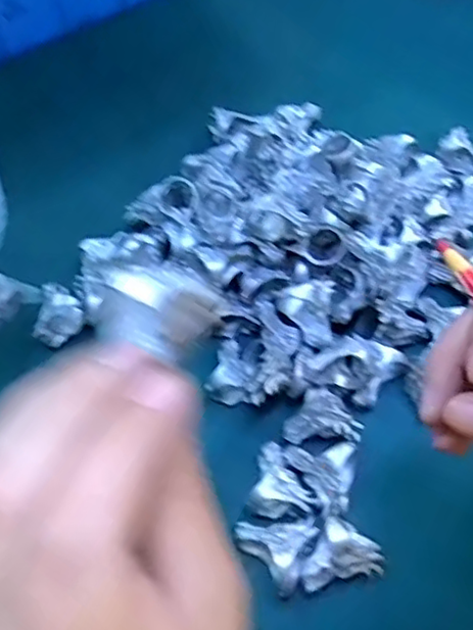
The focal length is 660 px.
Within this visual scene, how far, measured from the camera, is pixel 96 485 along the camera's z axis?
13.8 centimetres

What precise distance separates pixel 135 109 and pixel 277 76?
0.121 meters

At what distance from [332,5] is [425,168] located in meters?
0.189

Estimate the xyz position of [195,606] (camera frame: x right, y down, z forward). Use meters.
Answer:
(-0.010, 0.069, 0.169)

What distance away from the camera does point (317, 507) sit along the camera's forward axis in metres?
0.352

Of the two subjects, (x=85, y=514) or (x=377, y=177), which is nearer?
(x=85, y=514)

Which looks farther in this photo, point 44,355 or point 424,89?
point 424,89

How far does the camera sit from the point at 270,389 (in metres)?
0.359

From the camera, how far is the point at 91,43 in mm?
532

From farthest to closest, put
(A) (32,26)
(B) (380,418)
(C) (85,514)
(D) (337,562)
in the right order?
(A) (32,26) > (B) (380,418) > (D) (337,562) > (C) (85,514)

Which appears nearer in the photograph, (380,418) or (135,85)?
(380,418)

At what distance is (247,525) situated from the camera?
0.350 m

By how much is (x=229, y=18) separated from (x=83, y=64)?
133 millimetres

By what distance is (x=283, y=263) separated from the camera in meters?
0.395

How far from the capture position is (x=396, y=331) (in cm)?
38.7

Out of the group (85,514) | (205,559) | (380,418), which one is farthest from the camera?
(380,418)

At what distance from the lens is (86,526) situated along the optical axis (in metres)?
0.134

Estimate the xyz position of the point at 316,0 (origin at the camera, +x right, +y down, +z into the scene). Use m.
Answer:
(0.068, -0.265, 0.526)

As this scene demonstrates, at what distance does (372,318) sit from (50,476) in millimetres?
280

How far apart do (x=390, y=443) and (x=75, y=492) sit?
27.0 centimetres

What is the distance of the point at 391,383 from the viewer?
38.9 centimetres

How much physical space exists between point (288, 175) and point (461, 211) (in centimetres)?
11.4

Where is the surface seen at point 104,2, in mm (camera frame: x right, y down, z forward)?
(-111, -264, 521)
